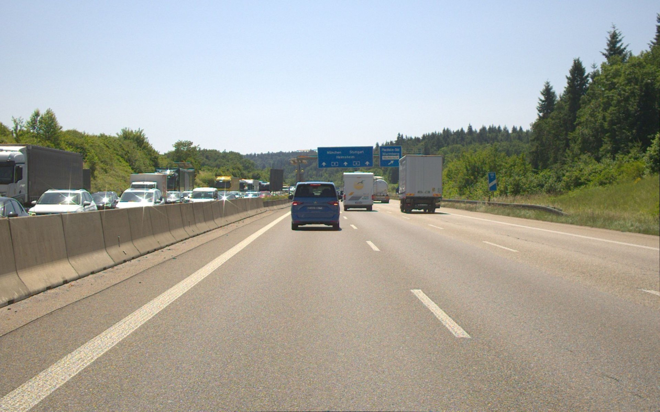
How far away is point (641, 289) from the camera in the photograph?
59.0 ft

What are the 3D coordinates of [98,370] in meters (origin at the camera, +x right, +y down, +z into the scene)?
(-1.91, 1.40, 9.83)

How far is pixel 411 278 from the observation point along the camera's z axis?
20.0 m

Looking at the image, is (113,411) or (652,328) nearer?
(113,411)

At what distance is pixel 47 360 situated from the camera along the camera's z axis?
34.2 ft

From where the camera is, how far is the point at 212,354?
10851 mm

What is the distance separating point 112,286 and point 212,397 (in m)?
10.1

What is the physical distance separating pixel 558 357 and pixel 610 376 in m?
1.02

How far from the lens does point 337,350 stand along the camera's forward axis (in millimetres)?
11239

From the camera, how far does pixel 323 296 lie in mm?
16799

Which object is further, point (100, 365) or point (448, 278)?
point (448, 278)

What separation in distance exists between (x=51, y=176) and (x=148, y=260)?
130ft

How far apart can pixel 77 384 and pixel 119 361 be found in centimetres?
121

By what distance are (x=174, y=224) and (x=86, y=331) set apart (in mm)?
21004

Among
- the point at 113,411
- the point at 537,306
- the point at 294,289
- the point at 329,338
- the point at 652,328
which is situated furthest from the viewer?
the point at 294,289

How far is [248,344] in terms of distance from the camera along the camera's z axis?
11511mm

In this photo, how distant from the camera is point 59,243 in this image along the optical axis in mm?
19249

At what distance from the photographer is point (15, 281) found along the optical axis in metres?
16.2

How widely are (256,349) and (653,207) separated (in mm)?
47489

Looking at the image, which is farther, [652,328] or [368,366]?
[652,328]

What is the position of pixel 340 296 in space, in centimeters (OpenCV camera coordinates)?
(18, 135, 1685)

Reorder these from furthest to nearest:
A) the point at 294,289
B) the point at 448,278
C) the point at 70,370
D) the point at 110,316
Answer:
the point at 448,278, the point at 294,289, the point at 110,316, the point at 70,370

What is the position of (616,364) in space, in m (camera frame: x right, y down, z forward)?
(2.54, 1.43, 10.38)
